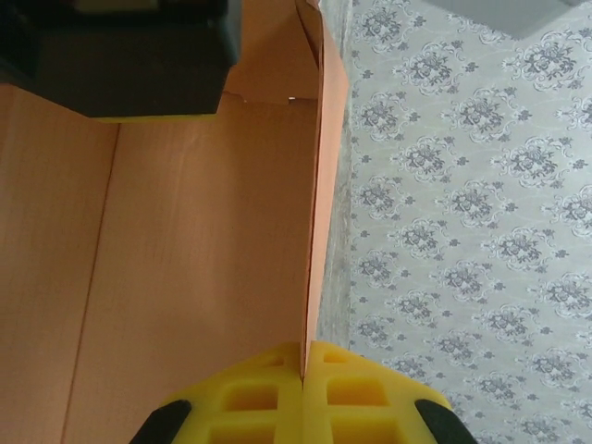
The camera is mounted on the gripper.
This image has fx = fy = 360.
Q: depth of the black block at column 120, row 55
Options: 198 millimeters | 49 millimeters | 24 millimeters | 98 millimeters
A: 49 millimeters
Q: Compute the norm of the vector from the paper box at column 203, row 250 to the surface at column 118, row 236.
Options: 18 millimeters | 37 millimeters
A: 37 millimeters
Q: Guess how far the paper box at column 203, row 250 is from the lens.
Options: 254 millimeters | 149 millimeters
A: 149 millimeters
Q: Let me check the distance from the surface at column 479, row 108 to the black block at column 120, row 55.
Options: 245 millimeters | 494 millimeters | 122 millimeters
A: 494 millimeters
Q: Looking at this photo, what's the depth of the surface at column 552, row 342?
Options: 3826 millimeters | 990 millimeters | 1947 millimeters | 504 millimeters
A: 504 millimeters
